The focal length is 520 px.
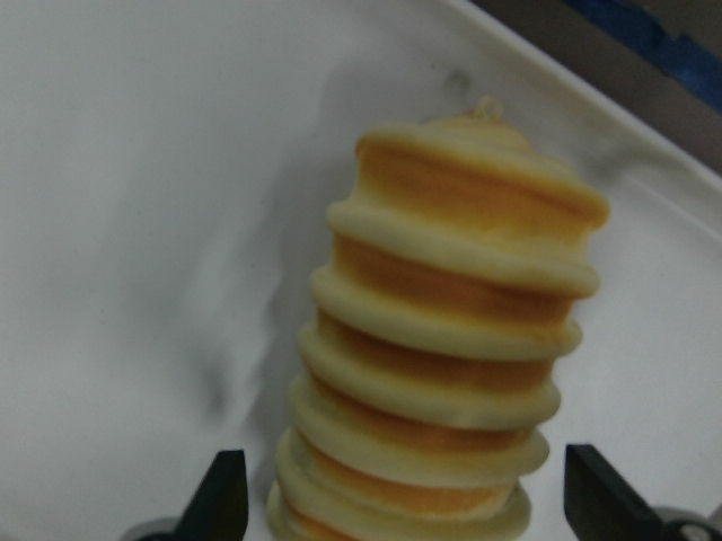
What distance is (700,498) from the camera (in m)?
0.16

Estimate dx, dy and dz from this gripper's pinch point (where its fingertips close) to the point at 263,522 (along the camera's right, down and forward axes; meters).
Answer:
(-0.044, 0.022, 0.008)

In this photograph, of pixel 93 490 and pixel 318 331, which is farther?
pixel 93 490

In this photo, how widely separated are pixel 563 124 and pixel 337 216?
0.06 metres

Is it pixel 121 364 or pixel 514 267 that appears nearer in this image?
pixel 514 267

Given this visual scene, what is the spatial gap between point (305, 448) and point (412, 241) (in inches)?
2.33

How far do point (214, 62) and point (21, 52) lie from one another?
5.1 centimetres

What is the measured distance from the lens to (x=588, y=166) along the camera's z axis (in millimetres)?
132

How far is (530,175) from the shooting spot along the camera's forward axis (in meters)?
0.10

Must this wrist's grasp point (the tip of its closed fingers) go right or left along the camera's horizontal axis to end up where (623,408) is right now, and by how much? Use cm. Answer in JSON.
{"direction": "right", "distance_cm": 6.3}

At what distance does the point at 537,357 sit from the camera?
0.11 m

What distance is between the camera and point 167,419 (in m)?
0.16

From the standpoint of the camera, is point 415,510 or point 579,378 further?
point 579,378

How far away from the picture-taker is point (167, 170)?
13.9cm

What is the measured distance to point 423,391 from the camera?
10.5cm

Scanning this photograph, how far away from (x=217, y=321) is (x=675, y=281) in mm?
127

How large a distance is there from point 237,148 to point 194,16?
33 millimetres

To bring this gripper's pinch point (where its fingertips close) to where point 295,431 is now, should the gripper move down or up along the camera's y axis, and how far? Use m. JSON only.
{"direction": "up", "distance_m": 0.018}

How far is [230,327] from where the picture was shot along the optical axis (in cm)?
15.0

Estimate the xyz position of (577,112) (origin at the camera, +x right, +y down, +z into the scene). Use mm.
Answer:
(52, -38, 128)

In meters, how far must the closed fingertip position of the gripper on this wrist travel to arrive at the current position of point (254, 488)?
0.05

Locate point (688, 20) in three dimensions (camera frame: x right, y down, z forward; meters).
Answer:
(0.077, -0.059, 0.124)

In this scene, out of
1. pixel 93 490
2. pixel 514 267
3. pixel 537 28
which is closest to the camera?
pixel 514 267

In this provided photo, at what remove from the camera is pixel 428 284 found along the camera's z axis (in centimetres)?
10.3

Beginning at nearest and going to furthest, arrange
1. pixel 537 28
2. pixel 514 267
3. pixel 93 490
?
1. pixel 514 267
2. pixel 537 28
3. pixel 93 490

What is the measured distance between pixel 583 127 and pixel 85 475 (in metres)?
0.18

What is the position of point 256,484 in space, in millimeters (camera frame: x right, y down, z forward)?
(-35, 68, 164)
